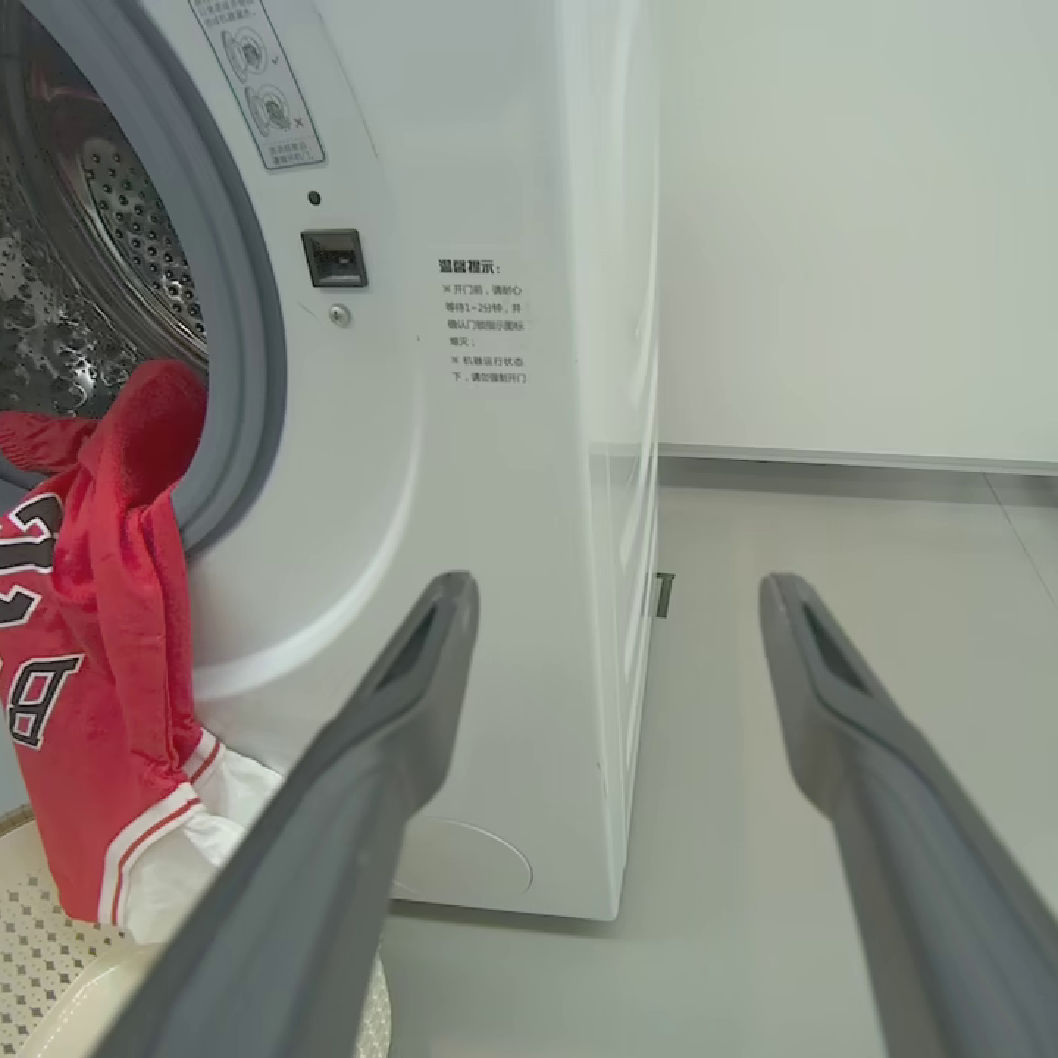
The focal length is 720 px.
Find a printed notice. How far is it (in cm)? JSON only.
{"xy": [482, 291], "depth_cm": 24.9}
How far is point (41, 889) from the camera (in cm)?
45.6
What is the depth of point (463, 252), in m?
0.243
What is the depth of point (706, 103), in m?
0.730
